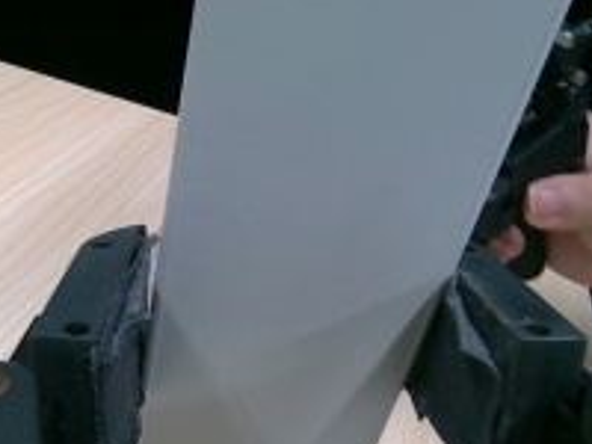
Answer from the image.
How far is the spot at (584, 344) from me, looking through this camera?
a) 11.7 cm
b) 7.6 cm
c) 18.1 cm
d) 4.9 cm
b) 7.6 cm
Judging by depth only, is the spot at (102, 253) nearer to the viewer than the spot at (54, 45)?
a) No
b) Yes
b) Yes
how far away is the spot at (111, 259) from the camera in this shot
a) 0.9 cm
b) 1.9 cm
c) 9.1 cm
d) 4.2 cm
c) 9.1 cm
